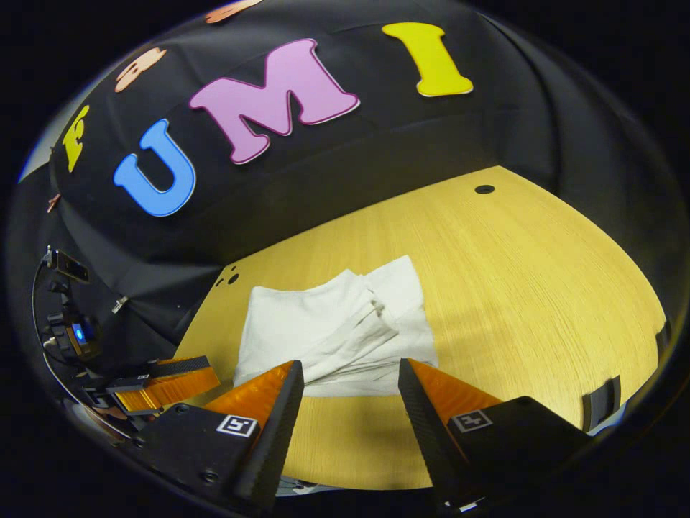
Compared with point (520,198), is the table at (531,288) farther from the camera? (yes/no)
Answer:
no
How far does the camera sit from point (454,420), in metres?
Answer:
The camera is 0.059 metres from point (454,420).
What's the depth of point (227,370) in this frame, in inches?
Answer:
Estimated at 15.8 inches.
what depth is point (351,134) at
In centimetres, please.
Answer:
Its depth is about 52.1 centimetres.
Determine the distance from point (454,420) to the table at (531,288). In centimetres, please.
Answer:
They're about 30.9 centimetres apart.
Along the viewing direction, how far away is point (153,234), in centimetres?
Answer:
Roughly 63.0 centimetres.
